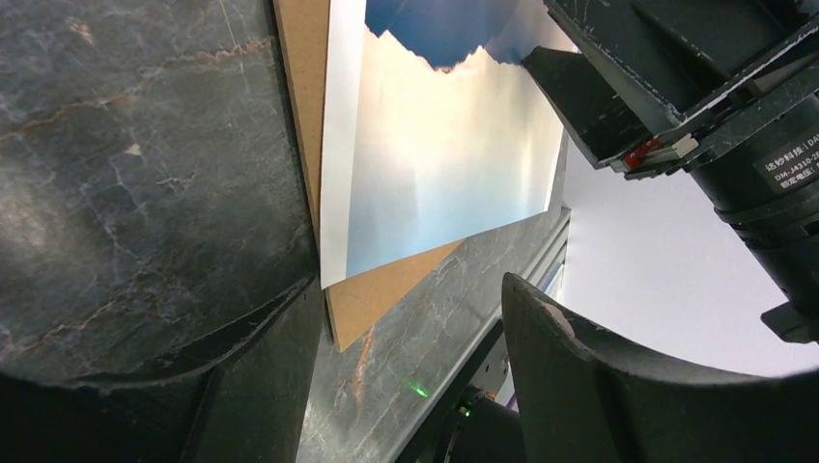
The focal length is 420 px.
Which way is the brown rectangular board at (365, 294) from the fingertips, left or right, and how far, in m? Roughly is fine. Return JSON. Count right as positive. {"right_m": -0.02}
